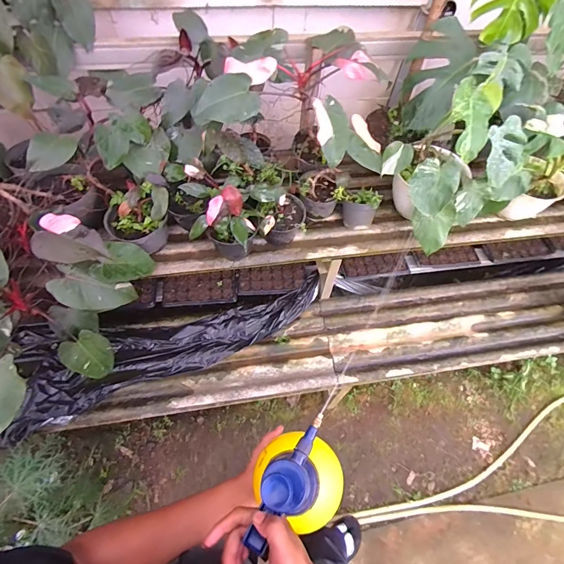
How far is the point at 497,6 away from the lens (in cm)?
99.1

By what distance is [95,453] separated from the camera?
1418 millimetres

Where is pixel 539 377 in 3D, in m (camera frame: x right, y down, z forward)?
(1.269, 0.471, 1.693)

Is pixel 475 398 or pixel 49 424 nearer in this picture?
pixel 49 424

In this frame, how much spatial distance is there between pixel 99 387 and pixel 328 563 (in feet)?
2.845

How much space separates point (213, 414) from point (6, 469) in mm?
792

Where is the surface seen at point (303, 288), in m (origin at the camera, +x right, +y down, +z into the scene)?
(0.084, 0.023, 1.339)

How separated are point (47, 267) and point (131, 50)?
674 millimetres

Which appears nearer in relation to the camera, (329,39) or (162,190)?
(162,190)

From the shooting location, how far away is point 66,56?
3.219 ft

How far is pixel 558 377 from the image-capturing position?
172.4 cm

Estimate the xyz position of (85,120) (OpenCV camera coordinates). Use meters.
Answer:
(-0.513, -0.421, 0.898)

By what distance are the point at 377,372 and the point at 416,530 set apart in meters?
0.661

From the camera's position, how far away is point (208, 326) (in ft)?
4.208

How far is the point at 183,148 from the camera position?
1086mm

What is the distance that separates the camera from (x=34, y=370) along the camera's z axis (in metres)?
1.186

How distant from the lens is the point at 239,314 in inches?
51.83

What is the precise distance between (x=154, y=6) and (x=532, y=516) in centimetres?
240.3

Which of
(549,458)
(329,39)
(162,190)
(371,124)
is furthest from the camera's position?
(549,458)

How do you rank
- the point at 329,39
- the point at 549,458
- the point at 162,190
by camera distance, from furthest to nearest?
the point at 549,458 > the point at 329,39 > the point at 162,190

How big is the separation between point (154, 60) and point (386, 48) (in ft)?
2.390

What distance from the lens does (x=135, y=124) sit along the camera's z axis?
3.155ft

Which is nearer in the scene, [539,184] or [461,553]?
[539,184]
